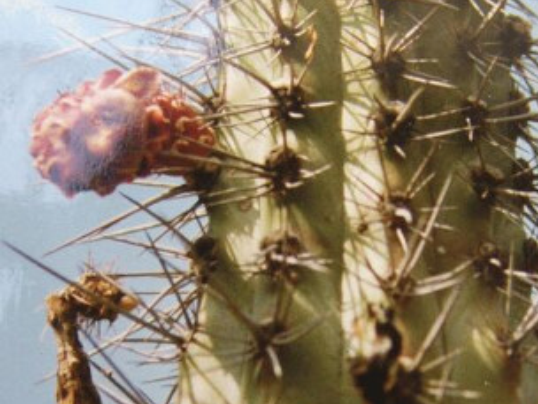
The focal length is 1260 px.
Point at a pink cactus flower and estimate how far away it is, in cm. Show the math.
Pixel: (117, 133)
Edges: (30, 146), (206, 123)
Apparent size = sqrt((206 - 30)**2 + (146 - 123)**2) = 177 px
Actual size ~ 4.7 cm
Depth = focal length * actual size / apparent size = 1260 * 4.7 / 177 = 33.5 cm
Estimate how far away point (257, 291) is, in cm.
32.6
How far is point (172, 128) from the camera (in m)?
0.340
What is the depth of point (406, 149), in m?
0.339
